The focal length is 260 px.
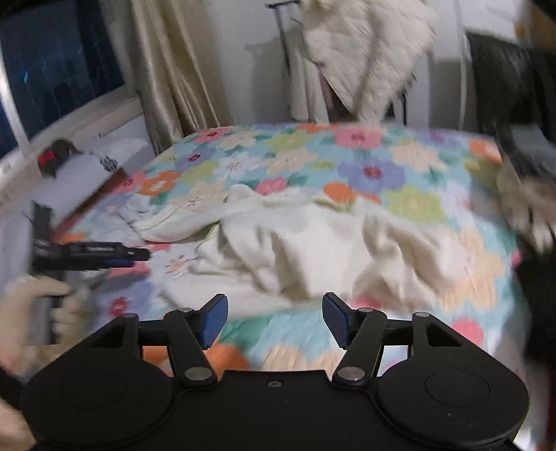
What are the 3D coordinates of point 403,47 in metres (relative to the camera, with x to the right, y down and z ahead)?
(0.462, -0.690, 0.633)

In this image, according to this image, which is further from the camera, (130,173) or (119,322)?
(130,173)

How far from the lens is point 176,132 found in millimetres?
1128

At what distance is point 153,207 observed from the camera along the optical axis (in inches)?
23.98

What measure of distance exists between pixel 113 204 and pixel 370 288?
2.449ft

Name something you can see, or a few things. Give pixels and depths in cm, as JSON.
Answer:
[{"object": "curtain", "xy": [173, 68], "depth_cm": 93.9}]

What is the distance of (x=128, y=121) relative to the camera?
1034mm

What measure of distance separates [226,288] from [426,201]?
1.275ft

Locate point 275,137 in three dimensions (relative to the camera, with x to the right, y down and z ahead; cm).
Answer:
(0.8, -32.3, 75.4)

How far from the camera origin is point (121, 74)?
1057mm

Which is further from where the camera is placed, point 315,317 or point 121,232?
point 121,232

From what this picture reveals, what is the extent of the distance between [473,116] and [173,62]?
4.848 feet

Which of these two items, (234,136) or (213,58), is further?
(213,58)

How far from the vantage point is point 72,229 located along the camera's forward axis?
646mm

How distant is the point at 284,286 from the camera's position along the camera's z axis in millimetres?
348

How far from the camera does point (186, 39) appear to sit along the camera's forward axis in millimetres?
895

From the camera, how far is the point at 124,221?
566 millimetres

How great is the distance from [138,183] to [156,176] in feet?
0.24
